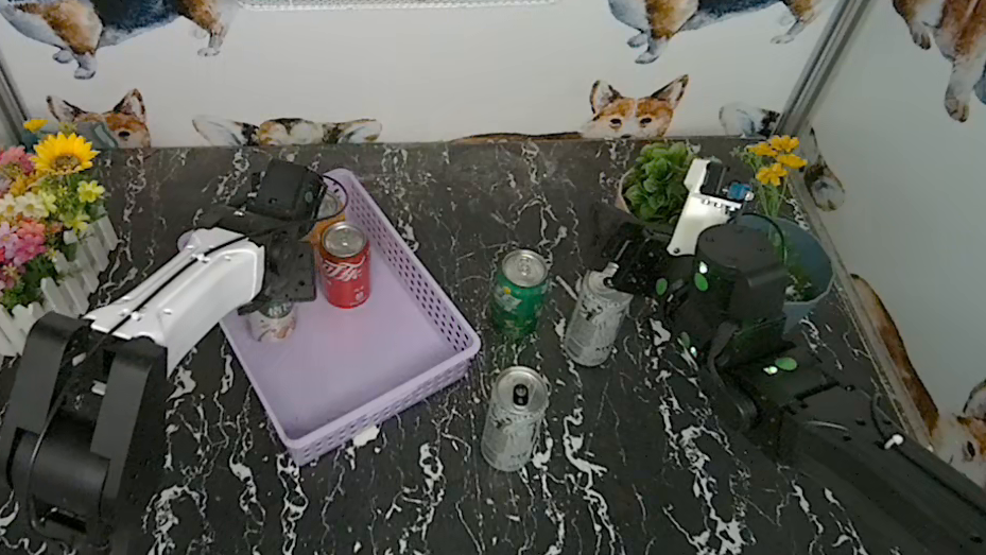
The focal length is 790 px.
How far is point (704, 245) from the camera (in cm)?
63.1
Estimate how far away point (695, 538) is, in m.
0.862
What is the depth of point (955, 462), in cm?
94.4
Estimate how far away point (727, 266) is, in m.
0.610
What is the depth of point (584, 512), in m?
0.881
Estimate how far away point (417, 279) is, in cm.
101.2
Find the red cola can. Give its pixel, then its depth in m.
(346, 246), 0.975 m
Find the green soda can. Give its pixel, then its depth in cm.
(518, 297), 95.5 cm
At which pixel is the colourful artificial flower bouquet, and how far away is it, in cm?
(2, 248), 89.3 cm
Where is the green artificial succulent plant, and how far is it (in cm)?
(657, 184), 99.8 cm
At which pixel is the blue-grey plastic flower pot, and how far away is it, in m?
(809, 267), 0.968 m
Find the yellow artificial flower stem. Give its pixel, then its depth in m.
(772, 158), 0.964 m
